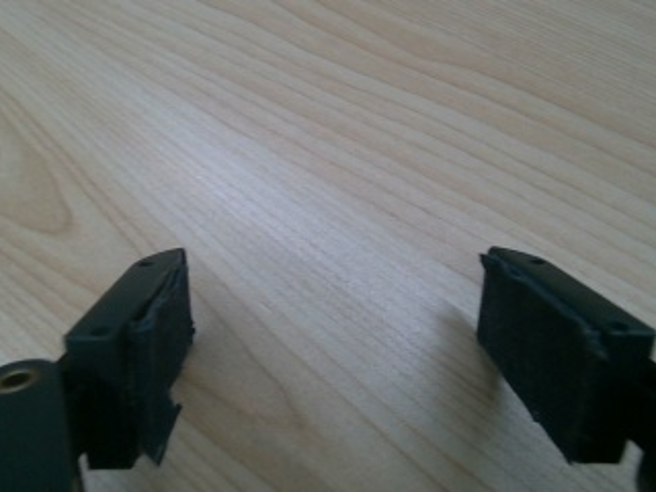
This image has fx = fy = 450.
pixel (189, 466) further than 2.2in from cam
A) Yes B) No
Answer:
A)
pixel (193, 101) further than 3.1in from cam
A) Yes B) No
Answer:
A)
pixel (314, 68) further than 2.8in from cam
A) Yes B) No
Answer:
A)
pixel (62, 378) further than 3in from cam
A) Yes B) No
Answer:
B)
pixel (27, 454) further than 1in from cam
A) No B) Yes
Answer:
B)
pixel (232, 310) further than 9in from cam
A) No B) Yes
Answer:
A)
